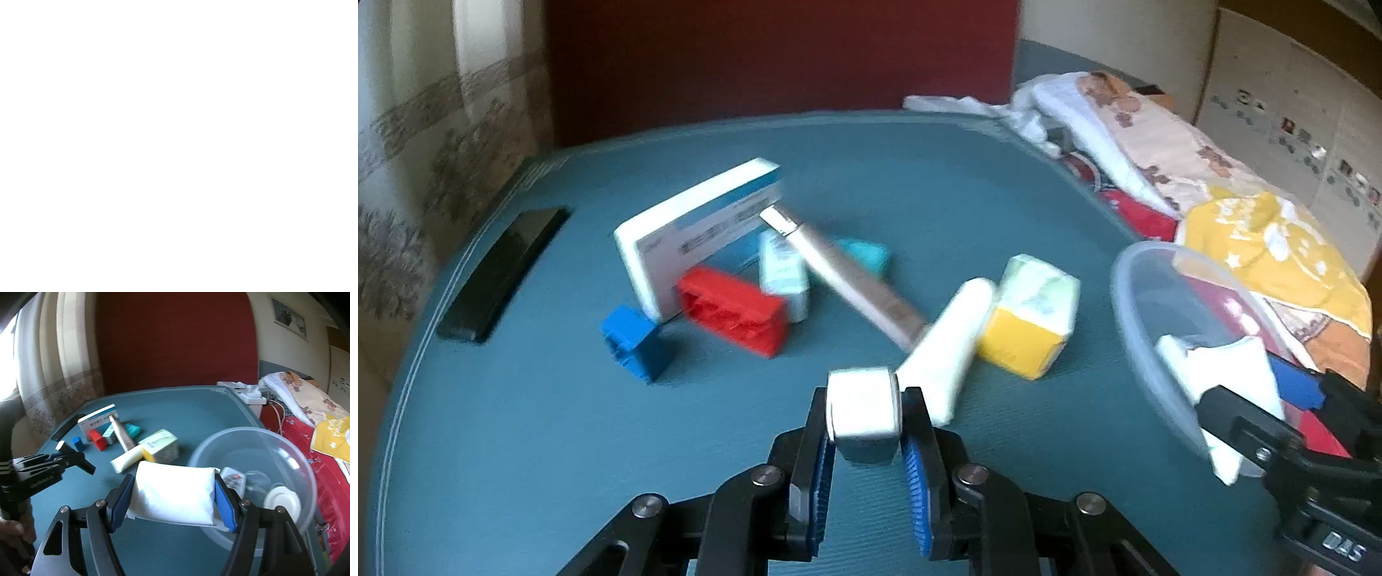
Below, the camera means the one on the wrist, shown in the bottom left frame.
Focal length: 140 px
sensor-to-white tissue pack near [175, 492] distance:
103 mm
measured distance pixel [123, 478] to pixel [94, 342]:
1342 mm
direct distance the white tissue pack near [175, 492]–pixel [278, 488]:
157 mm
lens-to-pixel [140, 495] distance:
106 mm
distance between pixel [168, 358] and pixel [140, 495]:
1286 mm
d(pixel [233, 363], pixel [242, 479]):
1424 mm
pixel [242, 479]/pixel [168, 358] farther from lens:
Pixel [168, 358]
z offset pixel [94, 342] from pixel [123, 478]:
624 mm
